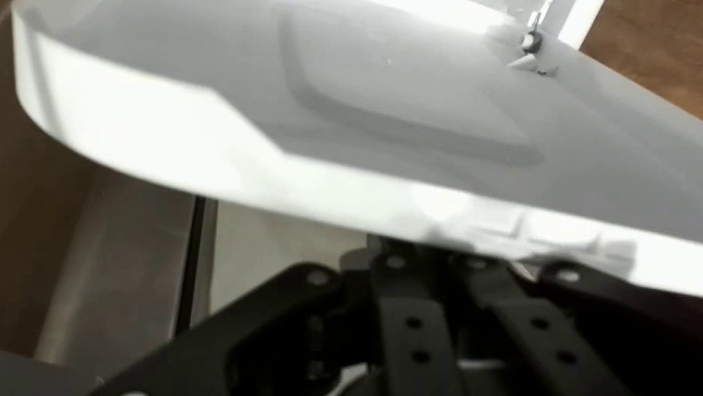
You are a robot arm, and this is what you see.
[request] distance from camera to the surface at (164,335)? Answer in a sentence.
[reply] It's about 27.1 cm away.
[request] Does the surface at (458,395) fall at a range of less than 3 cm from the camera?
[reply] no
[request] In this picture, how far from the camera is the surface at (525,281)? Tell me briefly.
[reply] About 12.8 cm.
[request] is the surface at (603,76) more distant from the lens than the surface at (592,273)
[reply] yes
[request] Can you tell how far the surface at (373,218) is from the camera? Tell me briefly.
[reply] 12.8 cm or so.
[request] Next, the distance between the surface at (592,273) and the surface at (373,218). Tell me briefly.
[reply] Around 4.8 cm.
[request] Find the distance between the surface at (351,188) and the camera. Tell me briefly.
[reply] 12.5 cm from the camera.
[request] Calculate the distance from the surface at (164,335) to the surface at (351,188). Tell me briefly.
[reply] 18.6 cm
